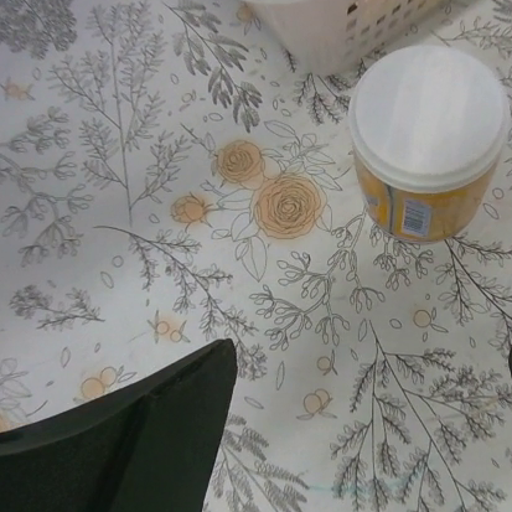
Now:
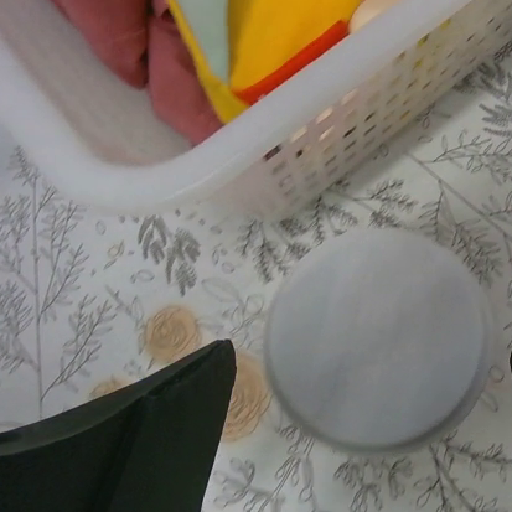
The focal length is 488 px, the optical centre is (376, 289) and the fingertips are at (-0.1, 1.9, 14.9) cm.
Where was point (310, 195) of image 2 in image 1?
[357, 55]
